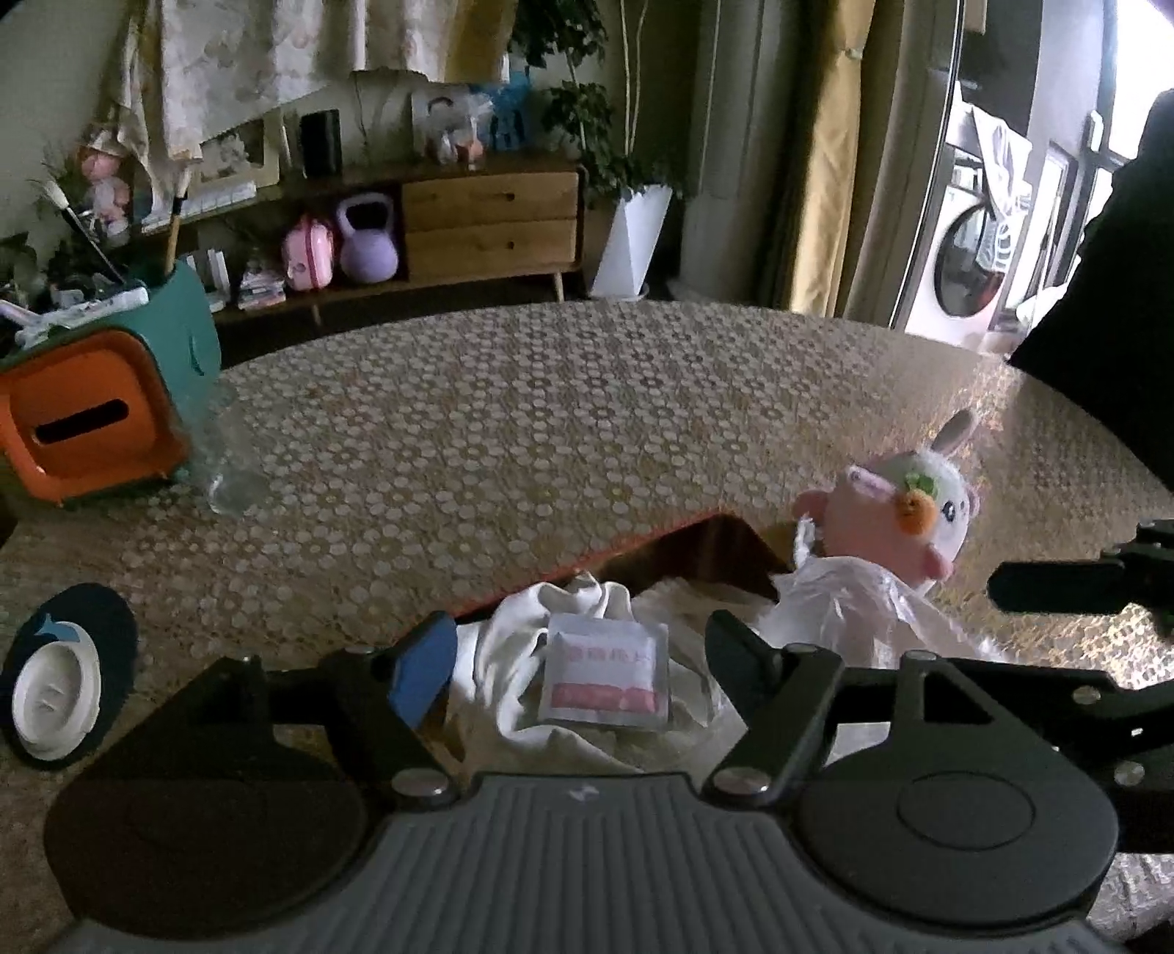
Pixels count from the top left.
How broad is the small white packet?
0.047 meters
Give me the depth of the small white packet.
0.196 meters
